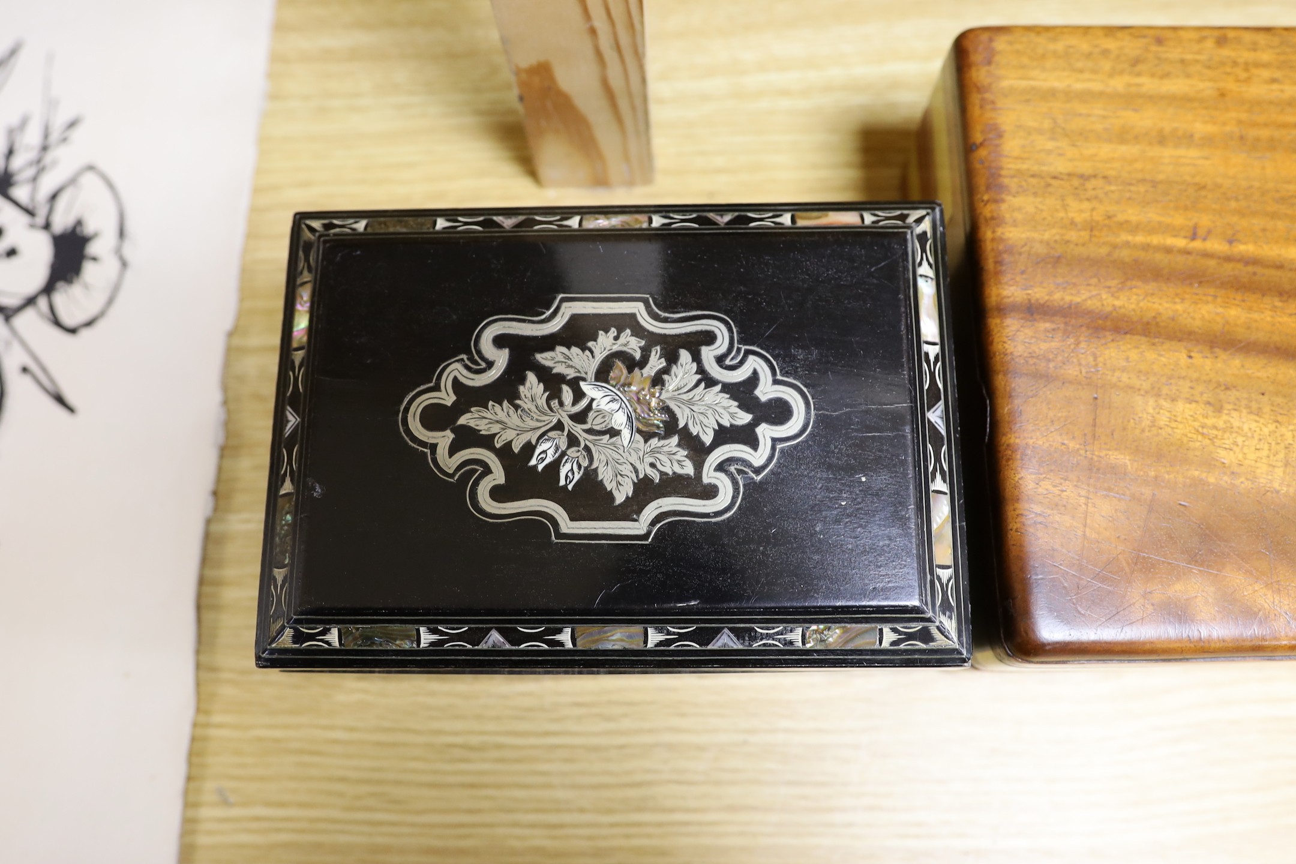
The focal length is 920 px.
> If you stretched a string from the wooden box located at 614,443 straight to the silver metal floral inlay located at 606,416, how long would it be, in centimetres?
1.2 cm
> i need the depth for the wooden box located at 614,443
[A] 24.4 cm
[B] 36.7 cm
[B] 36.7 cm
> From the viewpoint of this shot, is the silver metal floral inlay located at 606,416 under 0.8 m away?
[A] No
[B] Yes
[B] Yes
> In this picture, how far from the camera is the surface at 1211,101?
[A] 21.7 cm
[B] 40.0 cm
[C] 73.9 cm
[B] 40.0 cm
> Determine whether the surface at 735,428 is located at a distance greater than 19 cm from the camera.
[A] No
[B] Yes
[B] Yes
